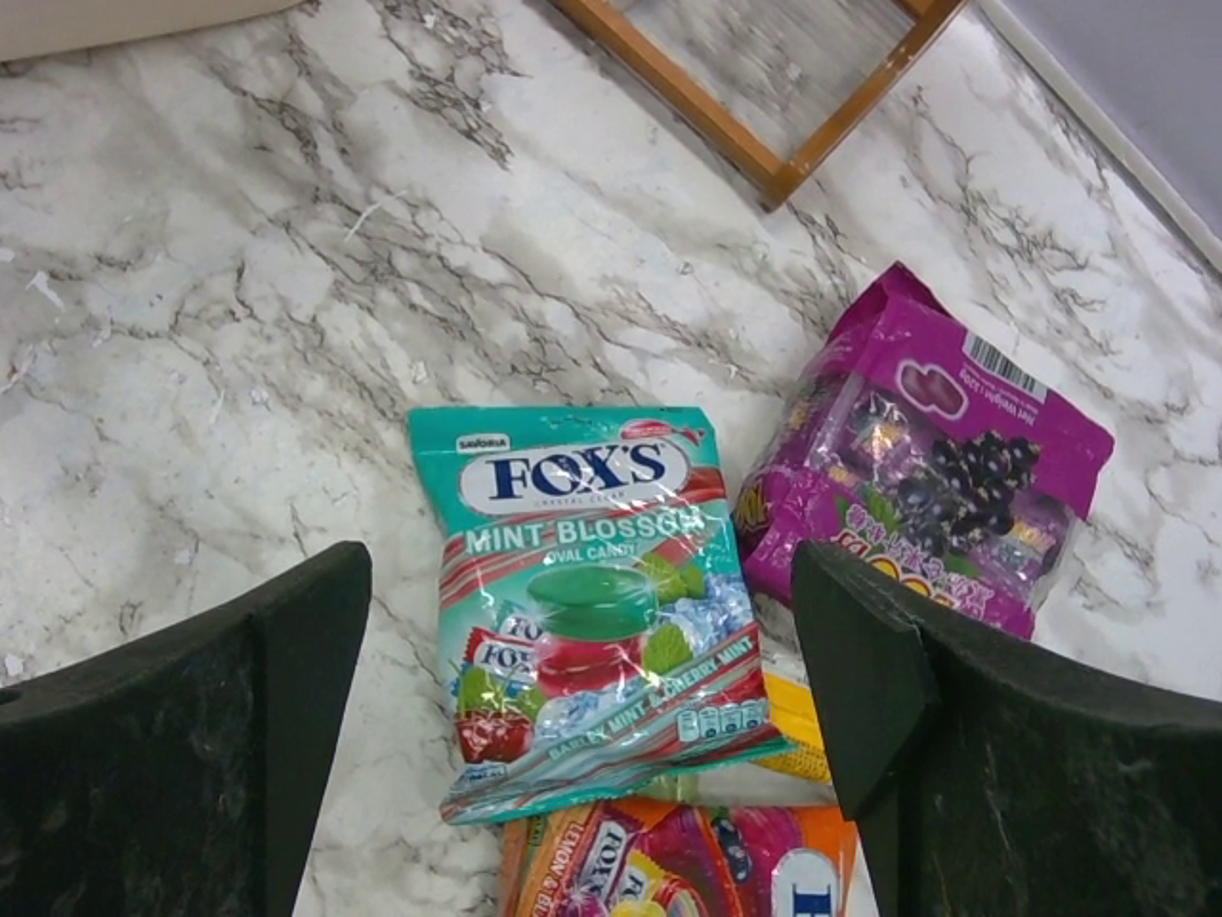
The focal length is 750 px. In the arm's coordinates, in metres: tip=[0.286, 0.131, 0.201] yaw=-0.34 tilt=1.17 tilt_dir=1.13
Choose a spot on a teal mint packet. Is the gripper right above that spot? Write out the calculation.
Teal mint packet: at (583, 593)
Going straight down, the gripper lands at: (505, 612)
Gap right in the picture ~ 0.031 m
Gap up in the picture ~ 0.008 m
Picture right, in the arm's axes = (cos(yaw), sin(yaw)) = (cos(-0.34), sin(-0.34)) = (0.943, -0.333)
Picture up, in the arm's axes = (-sin(yaw), cos(yaw)) = (0.333, 0.943)
Move = gap right * picture right + gap up * picture up = 0.031 * (0.943, -0.333) + 0.008 * (0.333, 0.943) = (0.032, -0.003) m
New position = tip + move = (0.286, 0.131) + (0.032, -0.003) = (0.318, 0.128) m
Distance to move = sqrt(0.032**2 + (-0.003)**2) = 0.032 m
Lined up (within 0.02 m)? 0.032 >= 0.02, so no
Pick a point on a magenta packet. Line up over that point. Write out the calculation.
Magenta packet: at (927, 447)
Going straight down, the gripper lands at: (505, 612)
Gap right in the picture ~ 0.176 m
Gap up in the picture ~ 0.069 m
Picture right, in the arm's axes = (cos(yaw), sin(yaw)) = (cos(-0.34), sin(-0.34)) = (0.943, -0.333)
Picture up, in the arm's axes = (-sin(yaw), cos(yaw)) = (0.333, 0.943)
Move = gap right * picture right + gap up * picture up = 0.176 * (0.943, -0.333) + 0.069 * (0.333, 0.943) = (0.189, 0.006) m
New position = tip + move = (0.286, 0.131) + (0.189, 0.006) = (0.475, 0.137) m
Distance to move = sqrt(0.189**2 + 0.006**2) = 0.189 m
Already lined up (within 0.02 m)? 0.189 >= 0.02, so no
